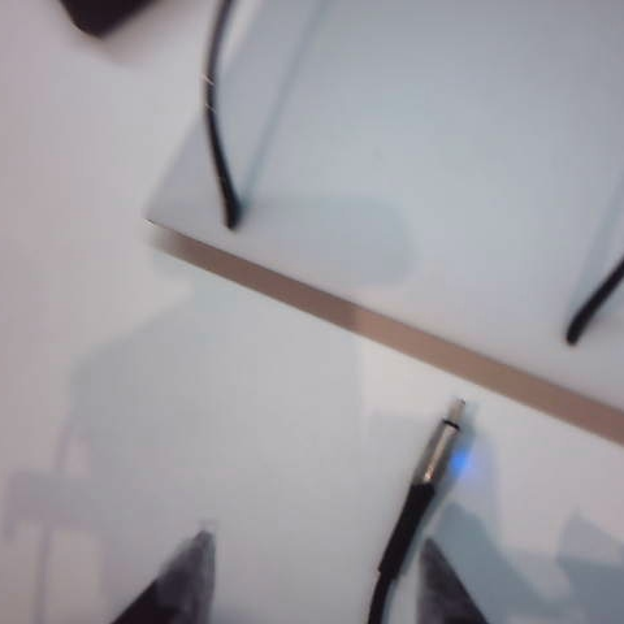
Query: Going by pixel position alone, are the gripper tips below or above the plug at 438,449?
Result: below
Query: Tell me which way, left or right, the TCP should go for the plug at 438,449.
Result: right
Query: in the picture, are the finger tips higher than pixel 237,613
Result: yes
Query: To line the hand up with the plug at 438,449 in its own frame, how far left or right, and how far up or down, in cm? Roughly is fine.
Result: right 3 cm and down 4 cm
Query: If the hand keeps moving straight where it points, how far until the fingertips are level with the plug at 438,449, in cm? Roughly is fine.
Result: about 7 cm
